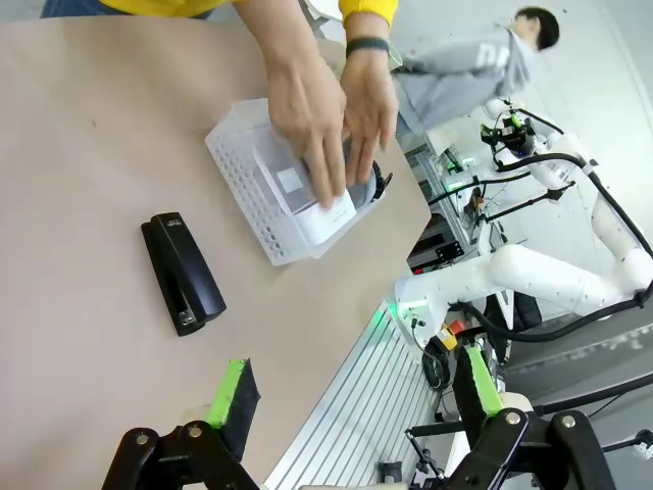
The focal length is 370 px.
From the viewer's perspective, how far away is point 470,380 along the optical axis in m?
0.12

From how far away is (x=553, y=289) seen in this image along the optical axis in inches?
30.83

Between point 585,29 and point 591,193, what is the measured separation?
1.65m

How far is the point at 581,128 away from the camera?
285.0 cm

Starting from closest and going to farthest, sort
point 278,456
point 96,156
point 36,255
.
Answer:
point 36,255 < point 96,156 < point 278,456

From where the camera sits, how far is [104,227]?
1.019 ft

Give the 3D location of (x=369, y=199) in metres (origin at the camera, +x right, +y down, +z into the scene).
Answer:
(0.059, -0.106, 0.596)

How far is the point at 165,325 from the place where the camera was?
1.107ft

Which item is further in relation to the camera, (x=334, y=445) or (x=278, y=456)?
(x=334, y=445)

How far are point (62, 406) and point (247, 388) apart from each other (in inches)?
8.97

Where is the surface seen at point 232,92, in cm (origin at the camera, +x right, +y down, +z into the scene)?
(-16.1, -27.1, 52.4)

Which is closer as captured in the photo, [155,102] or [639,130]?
[155,102]

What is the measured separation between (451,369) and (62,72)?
1237 mm

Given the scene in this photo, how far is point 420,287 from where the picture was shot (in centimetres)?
101.8

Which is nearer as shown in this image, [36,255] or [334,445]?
[36,255]

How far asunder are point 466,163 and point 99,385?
8.639ft

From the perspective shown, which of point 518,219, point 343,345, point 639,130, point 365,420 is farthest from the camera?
point 518,219

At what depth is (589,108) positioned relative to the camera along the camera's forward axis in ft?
8.92

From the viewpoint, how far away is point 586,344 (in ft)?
9.35

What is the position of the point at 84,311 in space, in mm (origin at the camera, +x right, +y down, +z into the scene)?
(-220, 42, 272)

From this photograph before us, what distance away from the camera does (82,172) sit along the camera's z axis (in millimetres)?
300

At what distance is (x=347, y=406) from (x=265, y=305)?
1.303 feet

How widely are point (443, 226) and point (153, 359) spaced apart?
2110 millimetres
